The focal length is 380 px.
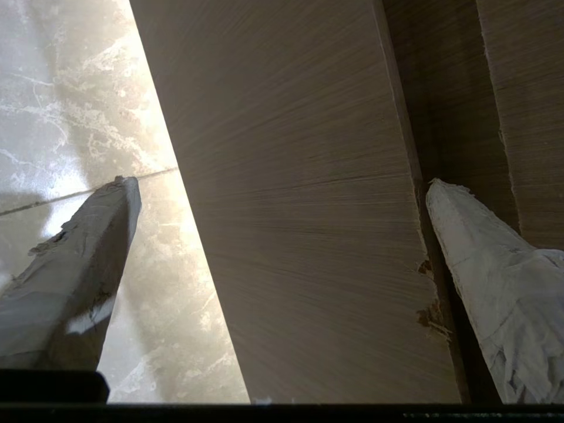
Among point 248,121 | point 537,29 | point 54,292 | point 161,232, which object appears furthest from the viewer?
point 161,232

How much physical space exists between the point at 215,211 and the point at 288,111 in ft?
0.451

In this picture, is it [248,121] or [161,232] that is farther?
[161,232]

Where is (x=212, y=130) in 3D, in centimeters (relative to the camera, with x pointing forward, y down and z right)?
(25.0, -5.3, -4.6)

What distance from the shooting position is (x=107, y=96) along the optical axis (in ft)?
1.690

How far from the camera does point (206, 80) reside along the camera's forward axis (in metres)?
0.238

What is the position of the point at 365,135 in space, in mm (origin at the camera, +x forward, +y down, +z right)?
(139, -27, 29)

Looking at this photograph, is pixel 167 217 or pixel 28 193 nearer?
pixel 28 193

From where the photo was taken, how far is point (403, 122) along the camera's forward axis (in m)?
0.131

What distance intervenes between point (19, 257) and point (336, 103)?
0.478m

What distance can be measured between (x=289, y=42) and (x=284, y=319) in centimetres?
16.1

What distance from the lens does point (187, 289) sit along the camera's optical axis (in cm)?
56.8

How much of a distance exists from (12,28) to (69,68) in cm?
7.7

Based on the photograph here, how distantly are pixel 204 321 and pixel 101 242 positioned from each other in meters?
0.515

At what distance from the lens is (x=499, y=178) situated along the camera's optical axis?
0.121 meters

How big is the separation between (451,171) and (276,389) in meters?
0.230

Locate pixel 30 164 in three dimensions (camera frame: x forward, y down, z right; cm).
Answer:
(46.6, -6.0, -32.1)

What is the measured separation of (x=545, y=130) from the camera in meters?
0.107

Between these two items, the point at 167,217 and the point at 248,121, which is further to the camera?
the point at 167,217

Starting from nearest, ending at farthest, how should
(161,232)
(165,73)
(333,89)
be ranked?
(333,89)
(165,73)
(161,232)

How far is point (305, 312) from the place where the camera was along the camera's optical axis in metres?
0.214

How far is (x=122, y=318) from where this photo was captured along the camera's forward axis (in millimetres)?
520

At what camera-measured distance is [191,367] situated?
56.7 centimetres
